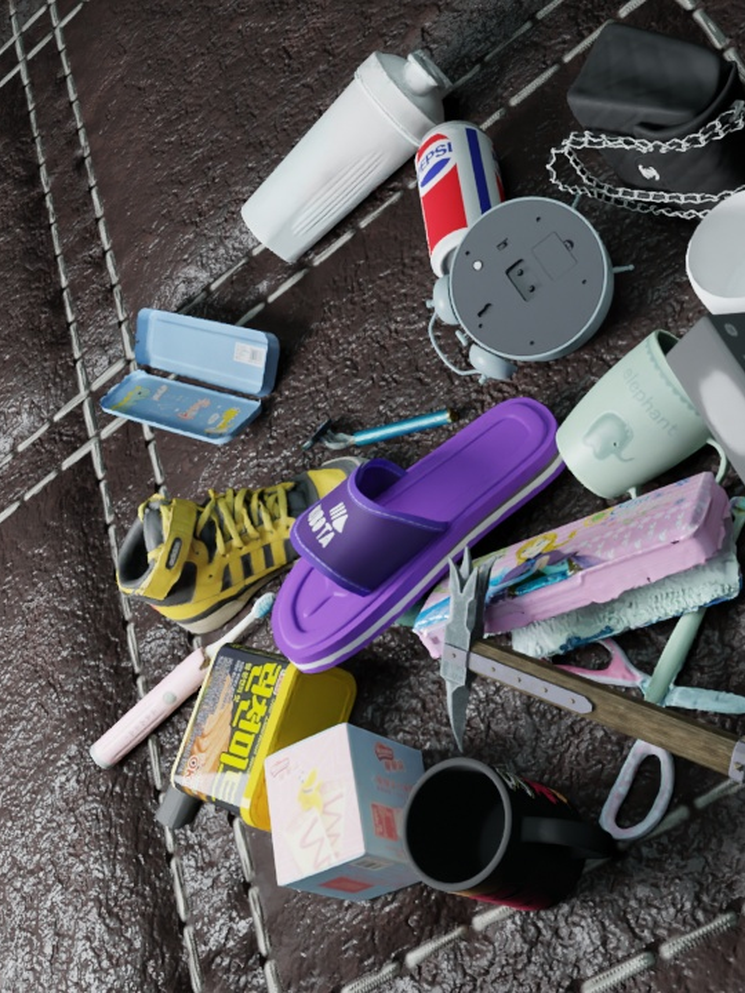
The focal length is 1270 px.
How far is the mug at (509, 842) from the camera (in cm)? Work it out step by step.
Opposite edges: (418, 782), (614, 854)
Actual span across the view ≈ 13.3 cm
Span in the image = √((614 − 418)² + (854 − 782)²) = 209 px
Distance from the camera = focal length × actual span ÷ span in the image = 1270 × 13.3 ÷ 209 = 80.8 cm
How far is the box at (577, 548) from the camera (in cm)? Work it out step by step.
Opposite edges: (412, 629), (729, 509)
Actual span across the view ≈ 23.3 cm
Span in the image = √((729 − 412)² + (629 − 509)²) = 339 px
Distance from the camera = focal length × actual span ÷ span in the image = 1270 × 23.3 ÷ 339 = 87.3 cm
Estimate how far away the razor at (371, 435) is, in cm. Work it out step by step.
Opposite edges: (311, 437), (453, 422)
Actual span across the view ≈ 12.0 cm
Span in the image = √((453 − 311)² + (437 − 422)²) = 143 px
Distance from the camera = focal length × actual span ÷ span in the image = 1270 × 12.0 ÷ 143 = 106.6 cm
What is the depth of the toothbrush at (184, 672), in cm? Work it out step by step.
Opposite edges: (95, 764), (275, 595)
Actual span across the view ≈ 21.2 cm
Span in the image = √((275 − 95)² + (764 − 595)²) = 247 px
Distance from the camera = focal length × actual span ÷ span in the image = 1270 × 21.2 ÷ 247 = 109.0 cm
